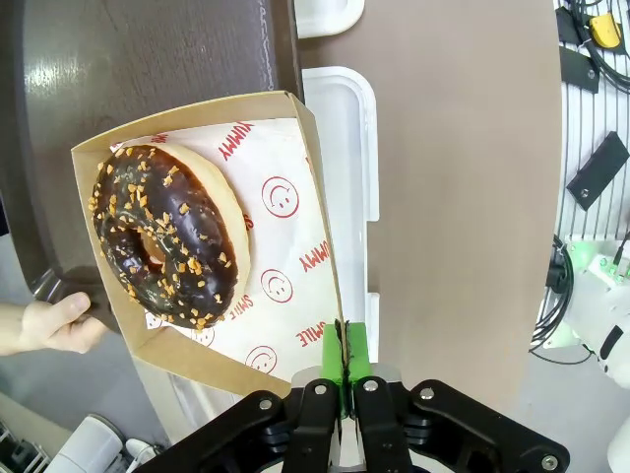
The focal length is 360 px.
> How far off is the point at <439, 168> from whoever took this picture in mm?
about 408 mm
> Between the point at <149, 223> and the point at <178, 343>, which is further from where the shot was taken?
the point at <178, 343>
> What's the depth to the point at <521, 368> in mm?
about 491 mm
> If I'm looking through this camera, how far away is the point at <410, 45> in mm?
about 361 mm
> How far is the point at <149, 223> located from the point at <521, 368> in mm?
about 585 mm
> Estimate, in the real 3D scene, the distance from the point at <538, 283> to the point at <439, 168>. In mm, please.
about 226 mm
